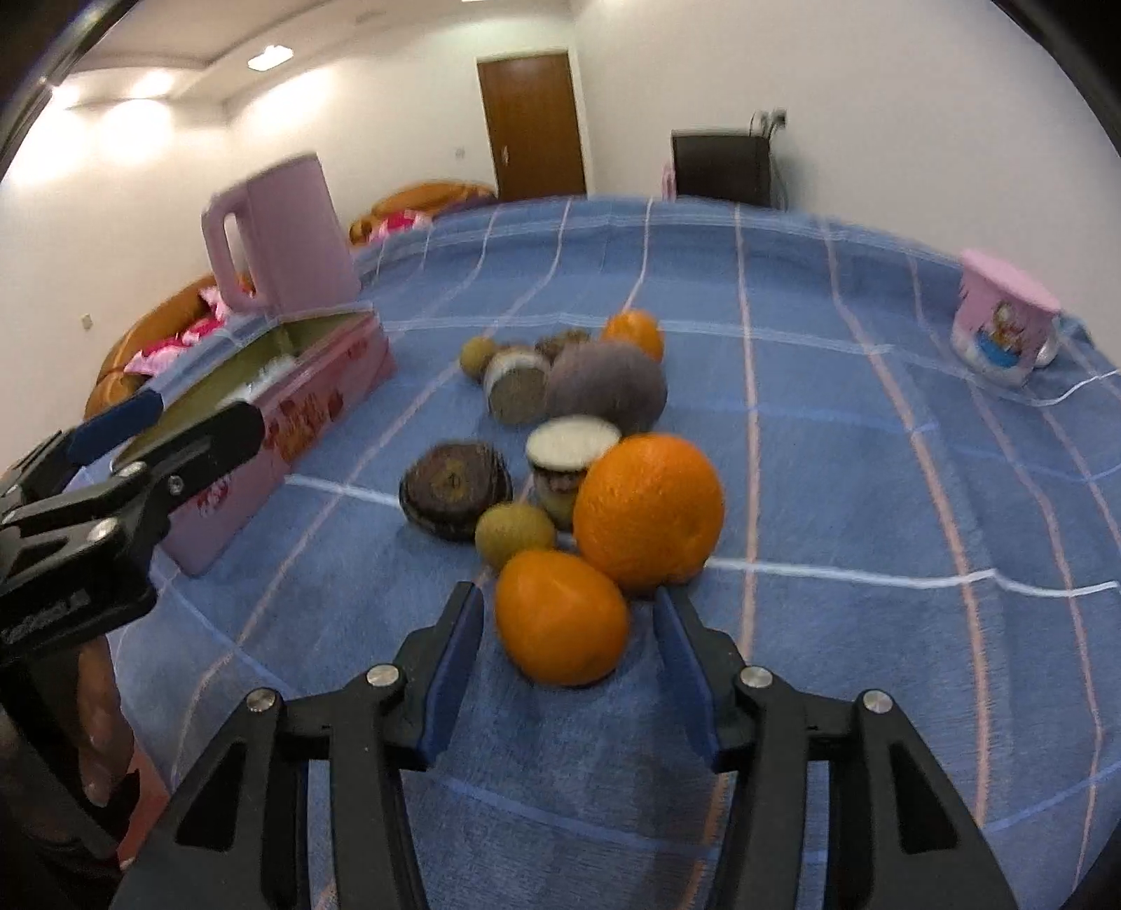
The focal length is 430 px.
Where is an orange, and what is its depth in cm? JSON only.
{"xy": [562, 617], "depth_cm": 9.9}
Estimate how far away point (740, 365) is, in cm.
22.6
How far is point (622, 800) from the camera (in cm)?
8.7
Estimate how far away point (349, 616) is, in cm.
13.6
